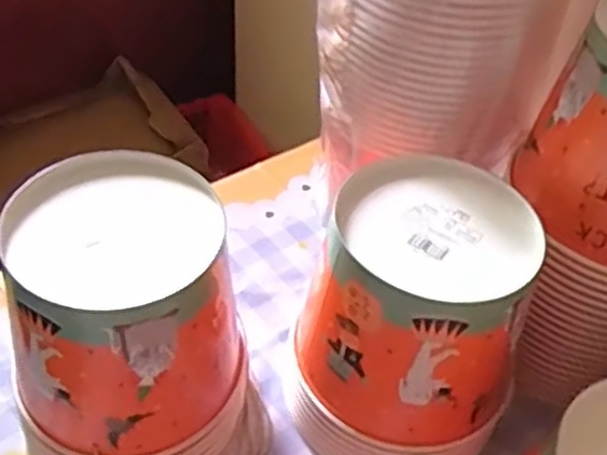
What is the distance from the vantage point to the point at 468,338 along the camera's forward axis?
0.453 m

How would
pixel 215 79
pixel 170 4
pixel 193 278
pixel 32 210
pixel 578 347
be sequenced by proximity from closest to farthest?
1. pixel 193 278
2. pixel 32 210
3. pixel 578 347
4. pixel 170 4
5. pixel 215 79

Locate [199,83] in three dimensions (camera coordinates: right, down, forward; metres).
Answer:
(-0.205, -0.285, 1.488)

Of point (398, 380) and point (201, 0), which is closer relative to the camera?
point (398, 380)

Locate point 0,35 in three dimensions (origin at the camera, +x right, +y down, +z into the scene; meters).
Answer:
(-0.420, -0.267, 1.031)

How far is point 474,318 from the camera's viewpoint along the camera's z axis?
0.442 m

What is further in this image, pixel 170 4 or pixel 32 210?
pixel 170 4

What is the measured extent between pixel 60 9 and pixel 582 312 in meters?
0.829

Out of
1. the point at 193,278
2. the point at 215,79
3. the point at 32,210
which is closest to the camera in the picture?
the point at 193,278

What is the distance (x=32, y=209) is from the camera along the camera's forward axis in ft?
1.524

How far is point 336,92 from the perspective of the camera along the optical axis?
0.600m

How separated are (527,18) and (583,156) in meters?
0.100

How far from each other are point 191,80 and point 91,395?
1.091 meters

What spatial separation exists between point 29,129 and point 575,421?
0.896 meters

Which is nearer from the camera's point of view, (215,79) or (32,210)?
(32,210)

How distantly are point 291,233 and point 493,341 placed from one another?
290mm

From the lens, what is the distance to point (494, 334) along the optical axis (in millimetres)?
463

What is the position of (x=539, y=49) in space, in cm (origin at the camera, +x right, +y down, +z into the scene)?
(16.9, -12.8, 54.4)

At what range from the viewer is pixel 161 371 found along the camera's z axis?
1.463 feet

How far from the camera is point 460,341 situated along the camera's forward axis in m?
0.453

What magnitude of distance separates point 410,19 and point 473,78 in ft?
0.196

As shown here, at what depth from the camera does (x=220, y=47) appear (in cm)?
146.0

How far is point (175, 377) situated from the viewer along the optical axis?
46.0 cm
